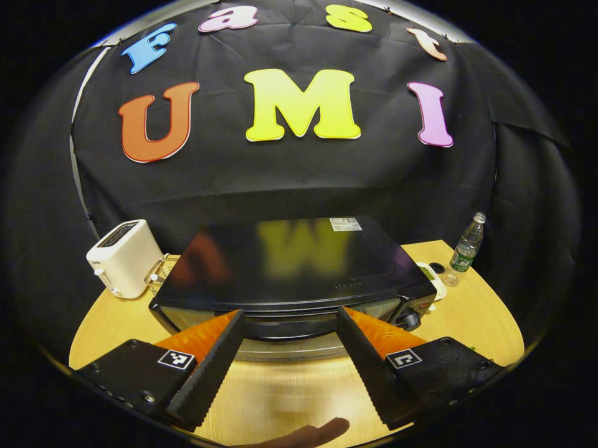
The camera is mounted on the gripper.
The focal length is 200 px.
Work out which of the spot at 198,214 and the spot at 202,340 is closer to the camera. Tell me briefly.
The spot at 202,340.
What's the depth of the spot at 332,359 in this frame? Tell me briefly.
Roughly 24.8 centimeters.
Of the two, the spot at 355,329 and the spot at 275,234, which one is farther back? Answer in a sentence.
The more distant is the spot at 275,234.
